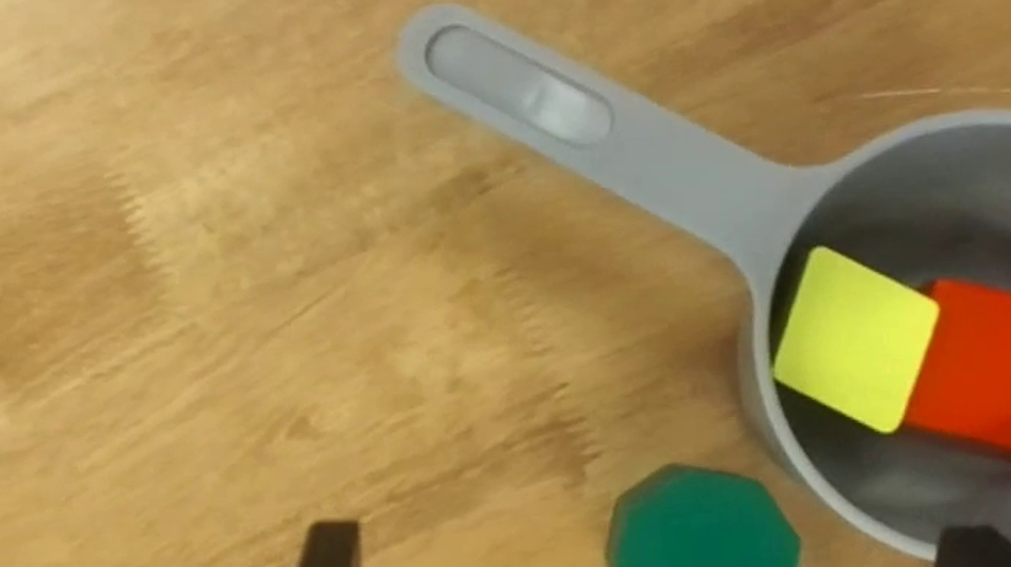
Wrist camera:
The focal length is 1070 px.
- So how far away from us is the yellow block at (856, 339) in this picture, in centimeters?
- 22.0 cm.
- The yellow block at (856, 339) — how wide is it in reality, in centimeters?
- Just about 2.9 cm.
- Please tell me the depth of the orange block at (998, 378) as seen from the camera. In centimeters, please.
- The orange block at (998, 378) sits about 22.4 cm away.
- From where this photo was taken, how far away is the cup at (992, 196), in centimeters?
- That's 22.9 cm.
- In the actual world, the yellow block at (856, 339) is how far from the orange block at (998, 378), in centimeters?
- That's roughly 3.3 cm.
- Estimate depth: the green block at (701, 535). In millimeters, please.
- 224 mm.
